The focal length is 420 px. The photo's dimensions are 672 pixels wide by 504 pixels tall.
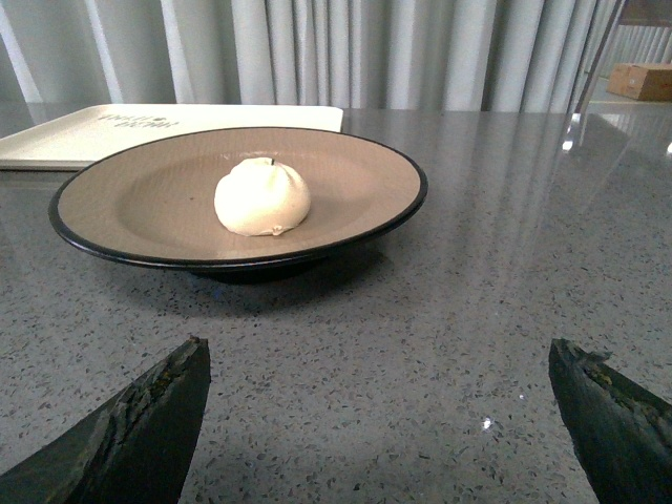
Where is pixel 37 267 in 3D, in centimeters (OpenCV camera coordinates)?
(-19.0, 0.6, 26.3)

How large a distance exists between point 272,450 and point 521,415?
3.89 inches

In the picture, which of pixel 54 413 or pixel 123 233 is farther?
pixel 123 233

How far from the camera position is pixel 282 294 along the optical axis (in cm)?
23.8

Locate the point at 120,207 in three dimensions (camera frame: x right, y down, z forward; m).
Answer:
(-0.133, -0.031, 0.257)

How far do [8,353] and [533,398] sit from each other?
0.783 ft

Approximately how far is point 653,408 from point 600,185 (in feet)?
1.267

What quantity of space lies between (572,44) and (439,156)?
0.365m

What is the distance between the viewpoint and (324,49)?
648mm

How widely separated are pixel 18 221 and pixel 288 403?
0.289 meters

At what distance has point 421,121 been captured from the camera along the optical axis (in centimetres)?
63.2

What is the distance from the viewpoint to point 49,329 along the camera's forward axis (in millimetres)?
211

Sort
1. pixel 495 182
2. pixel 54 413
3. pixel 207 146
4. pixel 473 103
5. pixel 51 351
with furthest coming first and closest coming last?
pixel 473 103, pixel 495 182, pixel 207 146, pixel 51 351, pixel 54 413

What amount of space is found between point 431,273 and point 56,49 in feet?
2.562

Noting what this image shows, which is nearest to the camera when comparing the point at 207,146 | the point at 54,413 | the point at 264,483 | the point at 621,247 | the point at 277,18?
the point at 264,483

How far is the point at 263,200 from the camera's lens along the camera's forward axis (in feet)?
0.771

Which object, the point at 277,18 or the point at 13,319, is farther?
the point at 277,18

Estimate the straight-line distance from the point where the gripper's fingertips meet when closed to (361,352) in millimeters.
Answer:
99

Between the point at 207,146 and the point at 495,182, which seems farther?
the point at 495,182

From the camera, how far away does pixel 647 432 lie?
72 mm

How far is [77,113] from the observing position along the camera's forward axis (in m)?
0.580

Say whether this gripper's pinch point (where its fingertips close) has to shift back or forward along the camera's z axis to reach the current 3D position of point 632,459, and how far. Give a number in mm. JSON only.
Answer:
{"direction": "back", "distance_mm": 25}

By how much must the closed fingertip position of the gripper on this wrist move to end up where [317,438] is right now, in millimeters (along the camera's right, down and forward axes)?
(-15, 46, 56)

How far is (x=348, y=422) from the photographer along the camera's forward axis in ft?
0.534

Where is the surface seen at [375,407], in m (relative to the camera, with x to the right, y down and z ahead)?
(0.016, 0.061, 0.169)

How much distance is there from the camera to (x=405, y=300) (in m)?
0.233

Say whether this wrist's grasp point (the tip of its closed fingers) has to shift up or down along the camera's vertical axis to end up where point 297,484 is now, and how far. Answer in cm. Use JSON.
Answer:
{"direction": "down", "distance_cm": 5.5}
